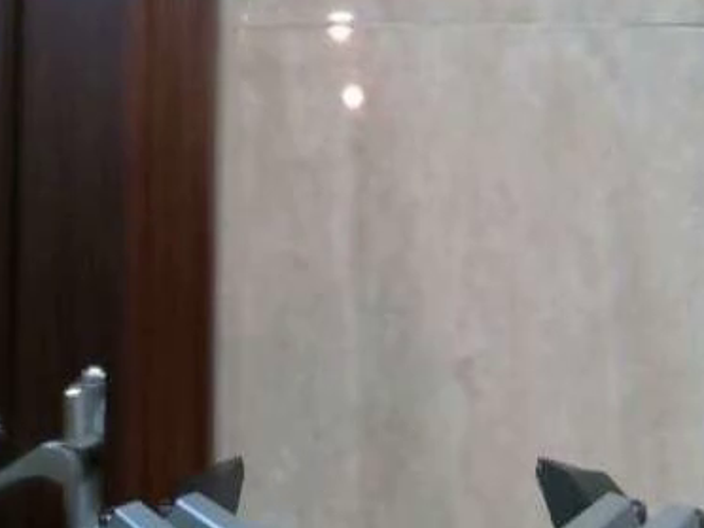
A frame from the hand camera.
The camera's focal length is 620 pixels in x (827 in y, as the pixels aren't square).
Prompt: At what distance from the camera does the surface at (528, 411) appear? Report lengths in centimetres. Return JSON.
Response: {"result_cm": 37.8}

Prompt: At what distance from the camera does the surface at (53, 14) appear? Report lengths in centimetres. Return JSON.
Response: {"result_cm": 49.4}

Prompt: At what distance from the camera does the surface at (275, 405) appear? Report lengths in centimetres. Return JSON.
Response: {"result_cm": 38.2}

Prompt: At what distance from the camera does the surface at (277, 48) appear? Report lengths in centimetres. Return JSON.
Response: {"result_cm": 38.9}

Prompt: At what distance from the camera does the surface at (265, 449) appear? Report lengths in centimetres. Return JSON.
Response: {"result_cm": 38.2}

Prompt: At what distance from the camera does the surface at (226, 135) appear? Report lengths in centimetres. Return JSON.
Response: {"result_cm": 38.8}

